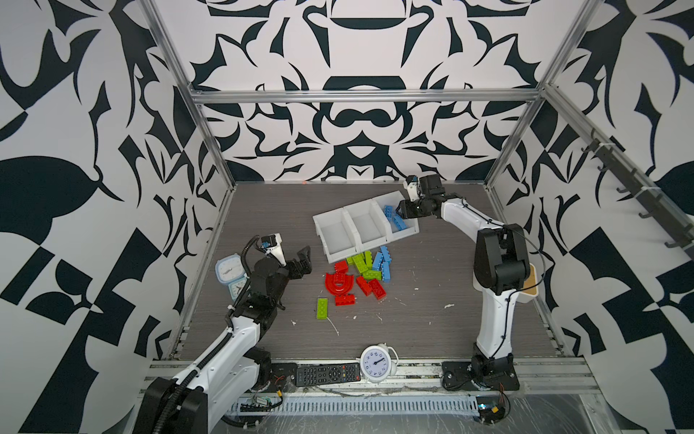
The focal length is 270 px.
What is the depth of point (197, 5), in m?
0.768
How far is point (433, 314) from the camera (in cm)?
87.2
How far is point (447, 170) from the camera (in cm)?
124.7
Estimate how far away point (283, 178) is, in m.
1.275
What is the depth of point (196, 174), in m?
1.012
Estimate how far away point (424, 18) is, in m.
0.790
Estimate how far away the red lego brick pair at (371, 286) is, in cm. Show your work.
Actual span ≈ 10.8 cm
Edge pixels: (359, 275), (383, 298)
Span in the image = √((383 - 359)² + (298 - 275)²) = 33 px
Distance from the camera = focal length × actual span / span in the image = 270 × 10.8 / 33 = 88.4 cm
